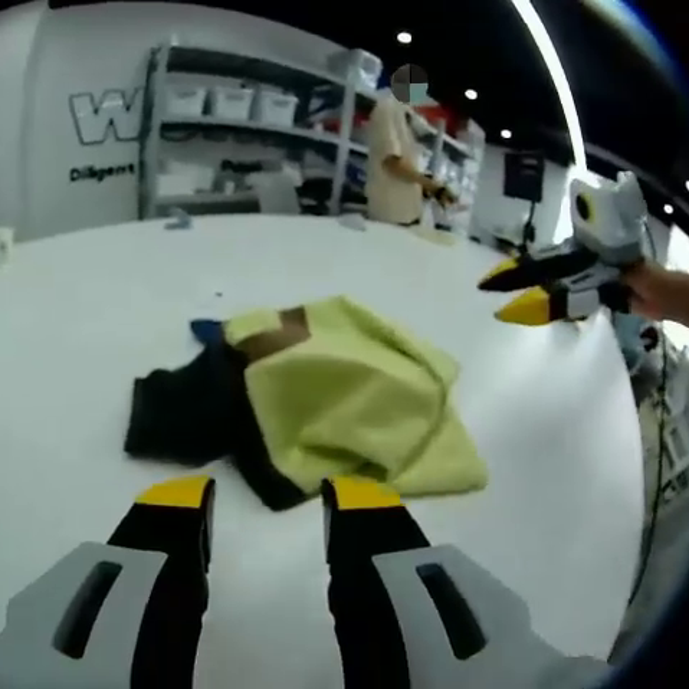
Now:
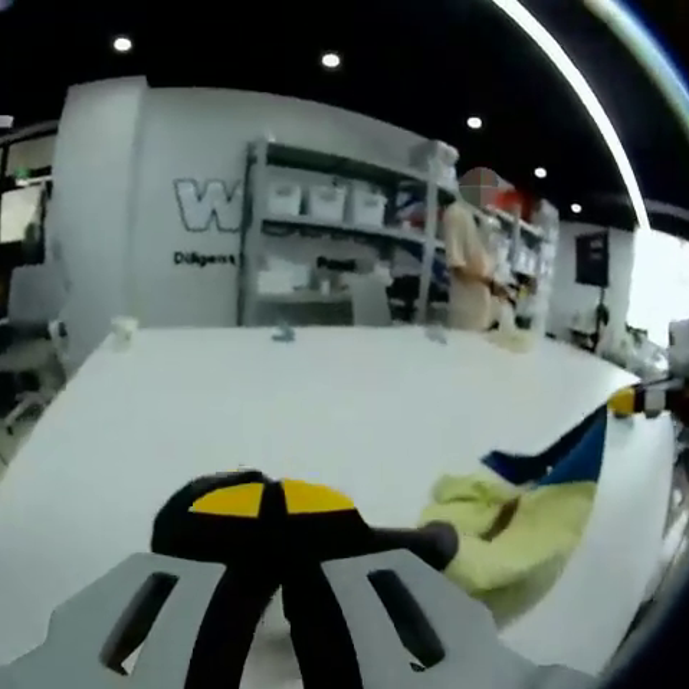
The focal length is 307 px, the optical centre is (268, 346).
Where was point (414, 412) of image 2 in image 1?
[458, 350]
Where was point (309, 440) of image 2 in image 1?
hidden
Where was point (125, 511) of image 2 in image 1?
[89, 378]
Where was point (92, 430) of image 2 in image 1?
[82, 296]
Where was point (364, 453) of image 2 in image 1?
hidden
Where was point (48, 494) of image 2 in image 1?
[6, 351]
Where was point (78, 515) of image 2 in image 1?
[30, 376]
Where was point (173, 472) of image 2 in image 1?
[164, 344]
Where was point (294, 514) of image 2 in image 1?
on the gripper
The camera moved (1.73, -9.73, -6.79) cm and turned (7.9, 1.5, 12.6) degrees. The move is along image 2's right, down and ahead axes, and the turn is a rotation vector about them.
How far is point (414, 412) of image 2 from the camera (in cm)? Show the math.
In image 1: (458, 350)
Lens distortion: too large to triangulate
Estimated depth ≈ 40.9 cm
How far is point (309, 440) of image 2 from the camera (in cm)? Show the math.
In image 1: hidden, so can't triangulate
Estimated depth ≈ 38.5 cm
